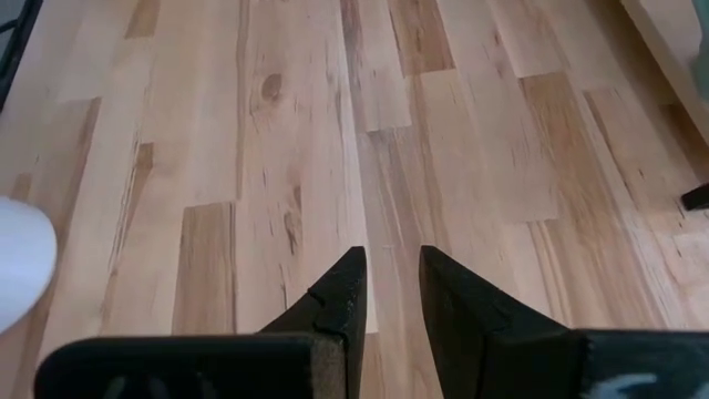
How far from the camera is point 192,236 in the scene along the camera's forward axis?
25.4 cm

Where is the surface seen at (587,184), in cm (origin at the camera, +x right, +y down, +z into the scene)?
(15.3, -1.1, 24.2)

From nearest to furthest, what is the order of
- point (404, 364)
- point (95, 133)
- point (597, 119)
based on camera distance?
point (404, 364), point (597, 119), point (95, 133)

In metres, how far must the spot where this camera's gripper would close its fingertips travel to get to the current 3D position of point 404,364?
0.125

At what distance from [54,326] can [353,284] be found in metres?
0.264

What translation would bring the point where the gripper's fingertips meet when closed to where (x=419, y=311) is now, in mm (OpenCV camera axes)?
(25, 49, 110)

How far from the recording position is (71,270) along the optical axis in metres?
0.251

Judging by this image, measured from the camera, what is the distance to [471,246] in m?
0.232

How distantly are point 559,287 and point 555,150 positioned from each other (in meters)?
0.098

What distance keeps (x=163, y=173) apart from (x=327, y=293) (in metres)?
0.254

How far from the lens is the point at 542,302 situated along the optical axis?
0.215 metres

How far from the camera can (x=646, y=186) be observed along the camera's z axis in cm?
23.7

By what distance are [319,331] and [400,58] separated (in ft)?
0.932

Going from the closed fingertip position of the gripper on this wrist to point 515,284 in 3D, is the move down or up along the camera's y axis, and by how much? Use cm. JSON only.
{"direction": "down", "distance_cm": 3.2}

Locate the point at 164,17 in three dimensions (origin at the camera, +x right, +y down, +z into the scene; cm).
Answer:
(-19.5, -18.2, 35.3)

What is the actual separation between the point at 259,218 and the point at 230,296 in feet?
0.181

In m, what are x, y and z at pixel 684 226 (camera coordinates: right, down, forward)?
(0.203, 0.016, 0.224)

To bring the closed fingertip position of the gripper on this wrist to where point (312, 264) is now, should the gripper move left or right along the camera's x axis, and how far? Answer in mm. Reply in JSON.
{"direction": "left", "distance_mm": 42}

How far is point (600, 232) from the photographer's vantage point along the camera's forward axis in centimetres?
22.8

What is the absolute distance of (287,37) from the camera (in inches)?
12.81

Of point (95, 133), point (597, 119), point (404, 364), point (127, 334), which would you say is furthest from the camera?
point (95, 133)

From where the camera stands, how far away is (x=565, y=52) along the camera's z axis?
0.288m

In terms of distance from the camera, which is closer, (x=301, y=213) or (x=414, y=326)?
(x=414, y=326)

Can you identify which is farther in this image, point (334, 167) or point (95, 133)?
point (95, 133)

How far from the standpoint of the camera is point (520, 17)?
0.309 meters

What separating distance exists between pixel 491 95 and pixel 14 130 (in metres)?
0.404
